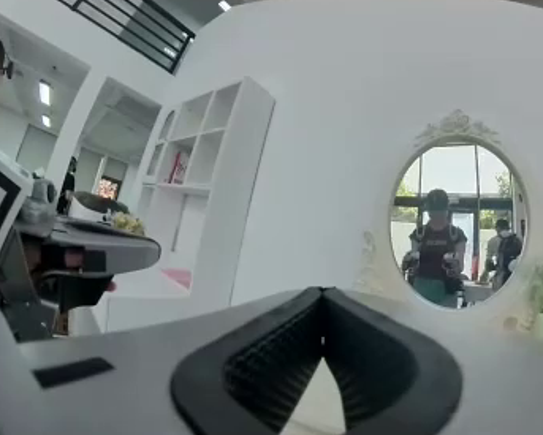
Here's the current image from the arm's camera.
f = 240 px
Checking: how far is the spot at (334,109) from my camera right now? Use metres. approx. 1.023 m
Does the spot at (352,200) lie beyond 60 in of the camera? nope
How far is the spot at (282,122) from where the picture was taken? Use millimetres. approx. 1251 mm
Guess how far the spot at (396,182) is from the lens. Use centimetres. approx. 76.4 cm
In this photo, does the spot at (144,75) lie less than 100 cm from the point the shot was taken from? nope
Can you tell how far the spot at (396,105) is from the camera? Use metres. approx. 0.817 m
